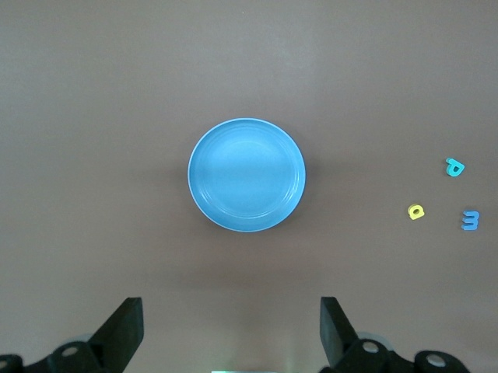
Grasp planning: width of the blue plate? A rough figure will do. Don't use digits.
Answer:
Nineteen centimetres
